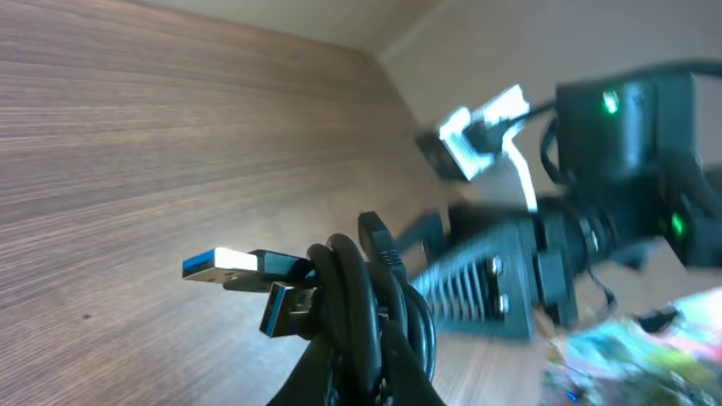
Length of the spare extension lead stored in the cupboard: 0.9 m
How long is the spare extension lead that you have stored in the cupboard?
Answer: The spare extension lead is 0.9 m long.
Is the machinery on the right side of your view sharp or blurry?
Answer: Blurry
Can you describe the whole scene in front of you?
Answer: A bundled black cable with silver-tipped USB plugs is in the foreground, above a wood-grain surface. Behind it on the right is a blurry dark robotic arm or similar device with small green lights. A plain pale wall is in the background, and something colourful and shiny is at the lower right.
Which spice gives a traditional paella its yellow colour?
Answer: Saffron
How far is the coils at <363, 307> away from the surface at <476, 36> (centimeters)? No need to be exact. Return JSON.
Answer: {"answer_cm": 86}
